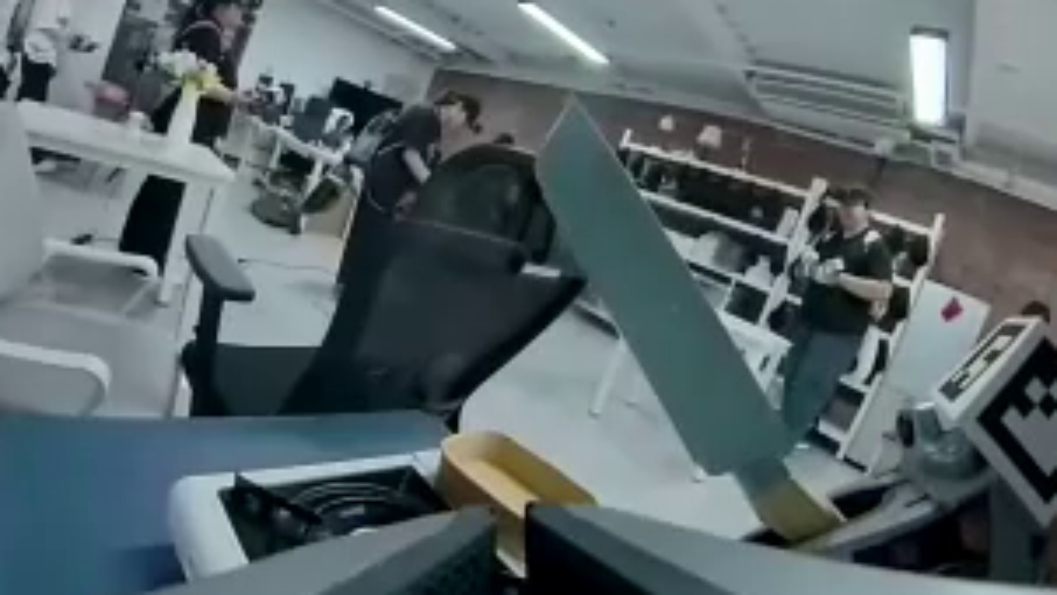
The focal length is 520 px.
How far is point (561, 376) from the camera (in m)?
3.301
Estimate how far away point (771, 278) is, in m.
4.005
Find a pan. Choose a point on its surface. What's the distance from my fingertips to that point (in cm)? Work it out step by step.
Where the fingertips would meet: pixel (533, 479), depth ≈ 11.0 cm
Pan: pixel (656, 292), depth ≈ 21.9 cm
Ahead = object depth − fingertip depth = 21.9 − 11.0 = 10.9 cm
Right of the fingertips ≈ 6.0 cm
Down from the fingertips ≈ -3.0 cm
Total distance = √(ahead² + right² + down²) = √(10.9² + 6.0² + (-3.0)²) = 12.8 cm
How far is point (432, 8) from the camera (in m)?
5.204
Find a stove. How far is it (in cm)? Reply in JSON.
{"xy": [309, 502], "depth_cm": 44.9}
